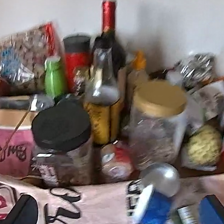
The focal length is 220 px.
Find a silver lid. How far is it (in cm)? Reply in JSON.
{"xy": [161, 178], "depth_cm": 39.4}
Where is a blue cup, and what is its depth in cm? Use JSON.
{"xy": [154, 206], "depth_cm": 30.2}
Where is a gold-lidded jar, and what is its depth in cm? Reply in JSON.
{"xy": [157, 126], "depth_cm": 35.4}
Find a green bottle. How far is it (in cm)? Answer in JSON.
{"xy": [186, 222], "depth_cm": 29.3}
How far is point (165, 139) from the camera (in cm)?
37.8
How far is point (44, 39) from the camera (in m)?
0.517
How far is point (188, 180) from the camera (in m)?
0.408
